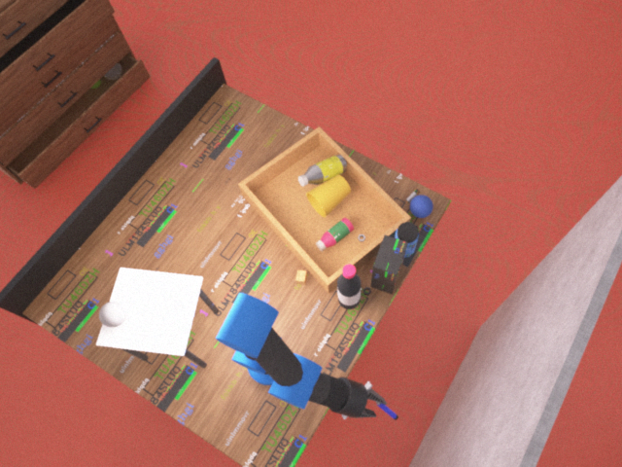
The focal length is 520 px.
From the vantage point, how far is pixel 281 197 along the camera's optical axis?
157.0 centimetres

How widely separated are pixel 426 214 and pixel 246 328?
2.446 ft

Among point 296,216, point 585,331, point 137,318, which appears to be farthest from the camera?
point 296,216

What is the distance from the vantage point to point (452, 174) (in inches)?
102.66

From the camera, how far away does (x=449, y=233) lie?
248.0cm

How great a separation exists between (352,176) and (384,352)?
100.5 cm

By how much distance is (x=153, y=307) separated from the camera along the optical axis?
1.212 m

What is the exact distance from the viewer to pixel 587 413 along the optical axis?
2108 millimetres

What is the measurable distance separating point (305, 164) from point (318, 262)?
321mm

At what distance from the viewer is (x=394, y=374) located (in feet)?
7.330

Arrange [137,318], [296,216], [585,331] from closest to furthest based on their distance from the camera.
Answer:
1. [585,331]
2. [137,318]
3. [296,216]

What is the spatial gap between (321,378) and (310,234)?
521 mm

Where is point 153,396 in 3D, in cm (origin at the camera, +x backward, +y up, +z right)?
(-136.6, -41.4, -40.0)

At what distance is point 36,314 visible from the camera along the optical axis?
1.478m

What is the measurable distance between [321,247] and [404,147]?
4.595 feet

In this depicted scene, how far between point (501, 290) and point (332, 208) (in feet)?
4.012

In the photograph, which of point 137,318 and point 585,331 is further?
point 137,318

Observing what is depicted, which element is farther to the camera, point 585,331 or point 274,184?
point 274,184

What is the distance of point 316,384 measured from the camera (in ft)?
3.517

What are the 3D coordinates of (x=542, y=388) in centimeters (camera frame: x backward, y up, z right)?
(-80.9, -24.7, 36.8)

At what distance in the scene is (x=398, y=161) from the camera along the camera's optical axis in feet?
8.720

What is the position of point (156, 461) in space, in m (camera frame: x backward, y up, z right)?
(-2.167, -0.919, -0.619)
